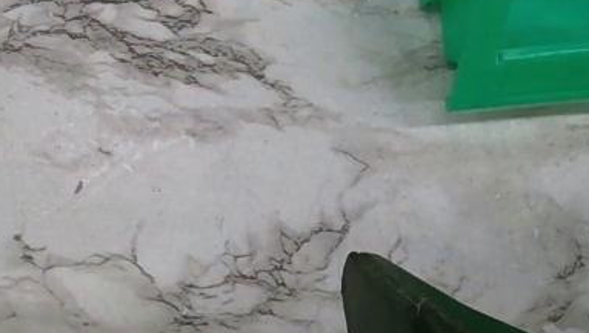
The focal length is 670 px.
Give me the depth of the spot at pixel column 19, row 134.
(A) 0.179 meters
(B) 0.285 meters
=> (B)
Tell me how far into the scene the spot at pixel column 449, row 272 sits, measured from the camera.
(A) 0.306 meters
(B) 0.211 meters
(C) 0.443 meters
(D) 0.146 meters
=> (A)
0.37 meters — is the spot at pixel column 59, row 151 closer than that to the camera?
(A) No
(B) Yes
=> (B)
